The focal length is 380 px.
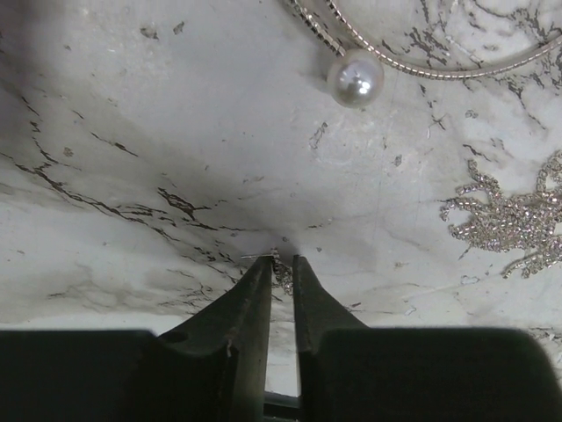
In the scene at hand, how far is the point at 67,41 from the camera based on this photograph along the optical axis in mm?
100

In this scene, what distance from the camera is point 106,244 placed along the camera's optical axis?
14.0cm

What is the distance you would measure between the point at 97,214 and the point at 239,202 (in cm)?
4.8

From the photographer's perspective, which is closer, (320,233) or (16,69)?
(16,69)

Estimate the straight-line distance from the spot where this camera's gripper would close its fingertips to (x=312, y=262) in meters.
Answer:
0.01

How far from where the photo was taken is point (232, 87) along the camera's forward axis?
0.359 ft

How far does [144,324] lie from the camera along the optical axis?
16.7 cm

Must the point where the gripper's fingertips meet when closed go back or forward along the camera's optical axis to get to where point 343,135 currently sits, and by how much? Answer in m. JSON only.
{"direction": "back", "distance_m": 0.028}

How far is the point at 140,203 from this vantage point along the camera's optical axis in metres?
0.13

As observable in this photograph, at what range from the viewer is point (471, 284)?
0.553ft

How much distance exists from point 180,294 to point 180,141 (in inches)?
2.73

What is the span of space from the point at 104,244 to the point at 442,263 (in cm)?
13.4

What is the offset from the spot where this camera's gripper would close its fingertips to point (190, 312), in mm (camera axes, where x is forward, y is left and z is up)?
(16, 39, -23)

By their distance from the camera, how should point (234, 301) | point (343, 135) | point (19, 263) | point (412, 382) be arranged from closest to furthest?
point (412, 382) → point (234, 301) → point (343, 135) → point (19, 263)

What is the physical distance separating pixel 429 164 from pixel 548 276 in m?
0.10

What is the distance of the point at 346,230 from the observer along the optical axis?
144 millimetres

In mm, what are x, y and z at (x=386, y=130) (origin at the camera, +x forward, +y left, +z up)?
(121, -34, 26)

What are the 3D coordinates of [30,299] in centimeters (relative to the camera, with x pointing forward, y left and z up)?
(15.3, 9.9, -3.5)

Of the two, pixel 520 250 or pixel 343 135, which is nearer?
pixel 343 135

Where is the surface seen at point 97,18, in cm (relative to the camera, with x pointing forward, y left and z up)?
(9.7, 4.6, 4.8)

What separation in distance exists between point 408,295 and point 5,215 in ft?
0.52

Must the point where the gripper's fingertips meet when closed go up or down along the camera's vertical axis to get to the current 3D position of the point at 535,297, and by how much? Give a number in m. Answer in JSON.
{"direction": "down", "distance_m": 0.022}

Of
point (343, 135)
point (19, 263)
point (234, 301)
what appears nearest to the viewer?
point (234, 301)

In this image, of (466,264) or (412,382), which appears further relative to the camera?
(466,264)

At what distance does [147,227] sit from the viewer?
5.38 inches

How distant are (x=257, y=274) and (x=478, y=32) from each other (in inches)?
3.76

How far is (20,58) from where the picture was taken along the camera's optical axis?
0.10 meters
